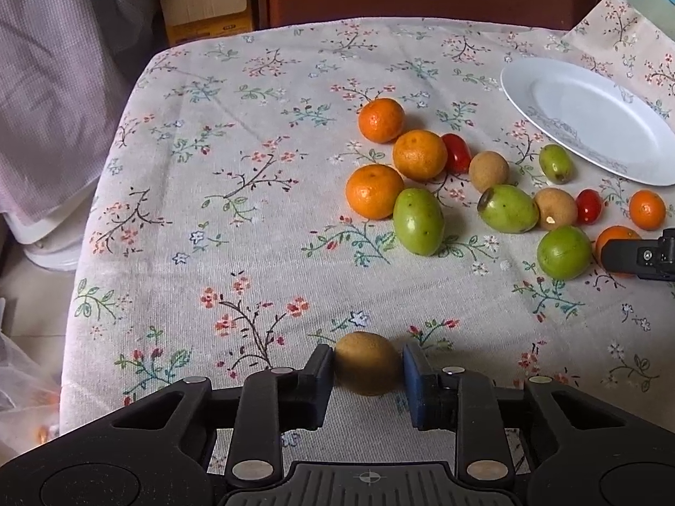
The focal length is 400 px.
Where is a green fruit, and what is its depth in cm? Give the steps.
Location: (419, 224)
Edge pixels: (418, 188), (418, 254)
Apparent span = 254 - 188 = 66 px
Physical span ~ 3.5 cm
Distance = focal length * physical span / apparent span = 400 * 3.5 / 66 = 21.2 cm
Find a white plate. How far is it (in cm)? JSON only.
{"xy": [595, 117], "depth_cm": 33.7}
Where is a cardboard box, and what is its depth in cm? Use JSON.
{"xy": [210, 3], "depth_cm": 44.0}
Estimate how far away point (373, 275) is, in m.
0.211
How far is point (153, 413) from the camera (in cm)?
8.0
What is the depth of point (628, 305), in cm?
20.7
